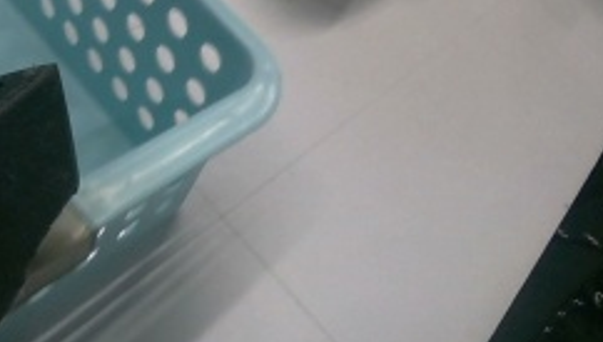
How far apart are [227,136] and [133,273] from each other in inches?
3.19

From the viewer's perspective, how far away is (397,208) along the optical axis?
0.240m

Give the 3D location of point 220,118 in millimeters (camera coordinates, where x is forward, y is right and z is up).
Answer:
(127, -19, 12)

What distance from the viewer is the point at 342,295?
0.685ft

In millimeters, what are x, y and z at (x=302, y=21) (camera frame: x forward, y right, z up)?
(280, 1, 79)

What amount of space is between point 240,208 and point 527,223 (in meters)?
0.146

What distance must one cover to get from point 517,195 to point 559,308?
5.9 centimetres

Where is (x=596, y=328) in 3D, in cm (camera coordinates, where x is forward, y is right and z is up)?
(27.5, 14.9, -7.9)

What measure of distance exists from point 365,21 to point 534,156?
0.393 ft

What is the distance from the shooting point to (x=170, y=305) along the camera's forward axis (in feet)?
0.601

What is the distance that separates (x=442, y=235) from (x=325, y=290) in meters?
0.066

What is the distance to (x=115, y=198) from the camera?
10.5cm

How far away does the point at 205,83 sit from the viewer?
159mm

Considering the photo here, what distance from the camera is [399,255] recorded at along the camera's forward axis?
0.228m

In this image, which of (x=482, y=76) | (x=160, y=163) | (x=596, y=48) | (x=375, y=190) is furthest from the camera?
(x=596, y=48)

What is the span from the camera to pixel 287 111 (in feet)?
0.802

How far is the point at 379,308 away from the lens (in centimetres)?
21.2

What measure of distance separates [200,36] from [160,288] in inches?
3.39

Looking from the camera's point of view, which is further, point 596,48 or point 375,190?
point 596,48

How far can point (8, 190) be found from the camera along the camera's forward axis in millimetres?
73

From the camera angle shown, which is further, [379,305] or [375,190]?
[375,190]

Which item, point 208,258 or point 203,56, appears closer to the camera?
point 203,56

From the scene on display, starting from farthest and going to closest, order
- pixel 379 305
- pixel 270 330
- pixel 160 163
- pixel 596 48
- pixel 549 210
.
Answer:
pixel 596 48 > pixel 549 210 > pixel 379 305 > pixel 270 330 > pixel 160 163
